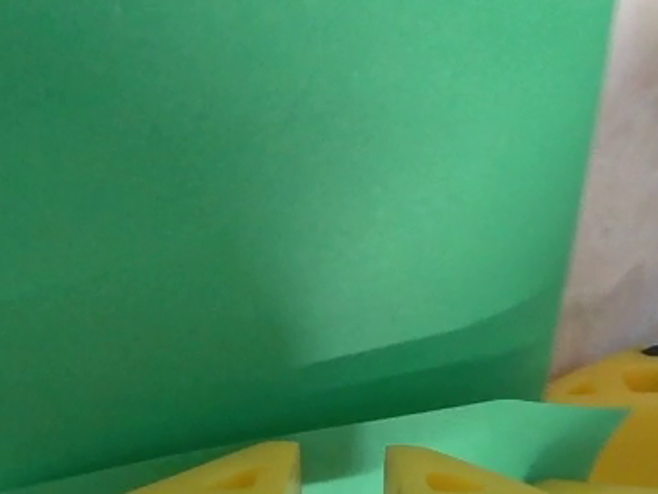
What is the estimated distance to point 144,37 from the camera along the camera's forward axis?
2.95 inches

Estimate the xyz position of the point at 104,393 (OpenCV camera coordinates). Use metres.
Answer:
(-0.027, 0.017, 0.086)

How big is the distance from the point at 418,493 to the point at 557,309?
0.076 metres

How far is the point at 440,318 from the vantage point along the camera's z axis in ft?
0.394

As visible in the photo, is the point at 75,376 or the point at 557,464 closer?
the point at 75,376

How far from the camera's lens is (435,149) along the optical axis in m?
0.107

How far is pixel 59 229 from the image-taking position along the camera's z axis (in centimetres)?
7.6

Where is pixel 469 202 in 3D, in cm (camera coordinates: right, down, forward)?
(2.3, -0.7, 11.5)

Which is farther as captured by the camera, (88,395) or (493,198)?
(493,198)

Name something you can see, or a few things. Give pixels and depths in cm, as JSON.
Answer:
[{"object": "paper", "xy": [260, 120], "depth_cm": 8.7}]

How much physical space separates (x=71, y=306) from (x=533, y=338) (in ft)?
0.300

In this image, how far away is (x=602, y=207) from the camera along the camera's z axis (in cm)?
14.2

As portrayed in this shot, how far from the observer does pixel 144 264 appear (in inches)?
3.29

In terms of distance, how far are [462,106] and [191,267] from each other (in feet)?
0.158

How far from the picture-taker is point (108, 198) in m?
0.078

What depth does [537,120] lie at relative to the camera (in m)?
0.120

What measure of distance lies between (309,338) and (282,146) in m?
0.029
